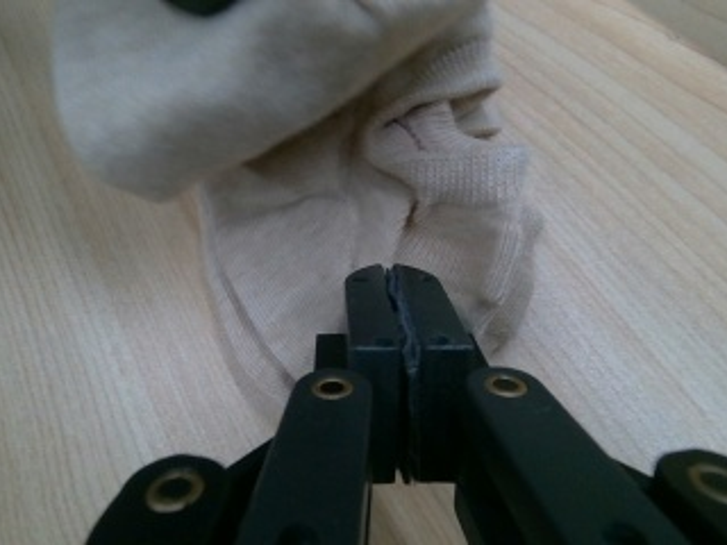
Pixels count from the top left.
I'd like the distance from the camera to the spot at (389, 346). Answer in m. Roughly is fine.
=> Roughly 0.07 metres
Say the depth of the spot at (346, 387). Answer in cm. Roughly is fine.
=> Roughly 6 centimetres
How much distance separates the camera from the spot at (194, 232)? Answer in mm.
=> Roughly 132 millimetres
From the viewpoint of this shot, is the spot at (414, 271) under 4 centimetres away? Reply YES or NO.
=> NO
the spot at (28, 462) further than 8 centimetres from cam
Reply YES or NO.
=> YES
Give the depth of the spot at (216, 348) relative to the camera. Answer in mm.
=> Roughly 118 millimetres
